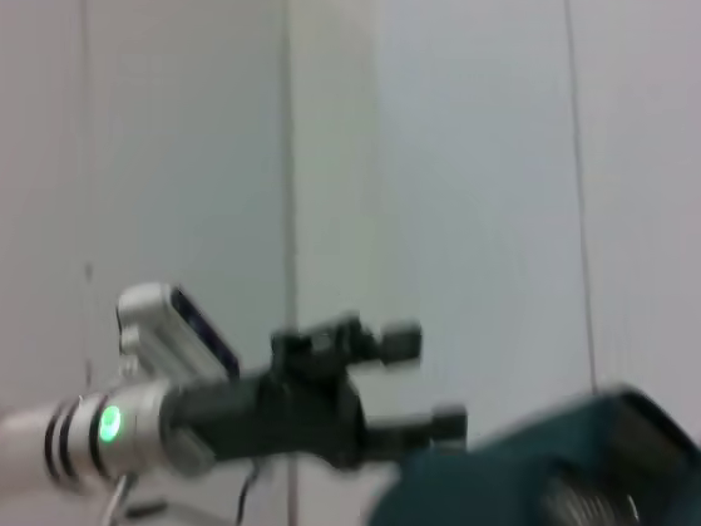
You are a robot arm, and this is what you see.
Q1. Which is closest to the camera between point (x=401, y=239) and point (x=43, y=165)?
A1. point (x=401, y=239)

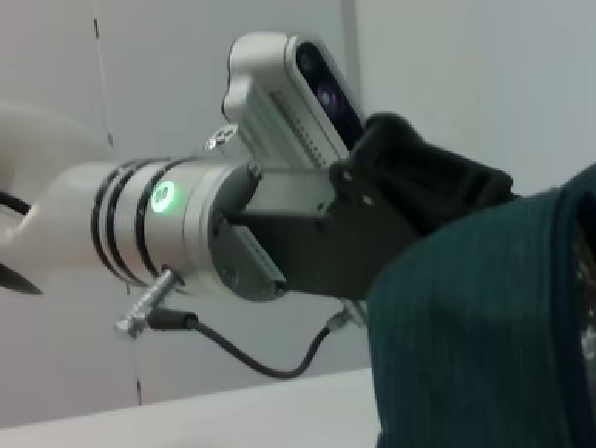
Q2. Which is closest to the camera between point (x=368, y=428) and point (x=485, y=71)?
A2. point (x=368, y=428)

